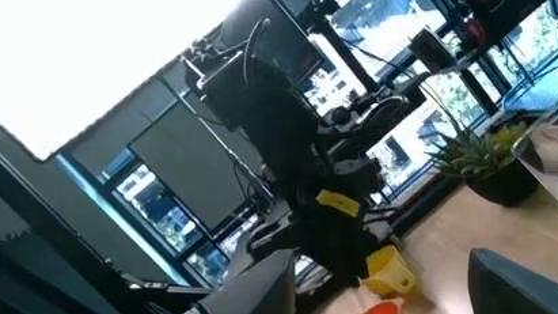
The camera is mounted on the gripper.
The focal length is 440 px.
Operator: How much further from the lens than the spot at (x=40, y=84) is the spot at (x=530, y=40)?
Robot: 120 centimetres
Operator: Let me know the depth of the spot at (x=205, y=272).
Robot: 356 centimetres
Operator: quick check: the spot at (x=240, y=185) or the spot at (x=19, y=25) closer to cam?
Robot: The spot at (x=19, y=25)
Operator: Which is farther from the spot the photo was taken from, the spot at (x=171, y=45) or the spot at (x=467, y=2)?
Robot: The spot at (x=467, y=2)
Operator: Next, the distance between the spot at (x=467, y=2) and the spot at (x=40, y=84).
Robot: 201 centimetres
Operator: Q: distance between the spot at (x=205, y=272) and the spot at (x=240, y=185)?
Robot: 80 centimetres
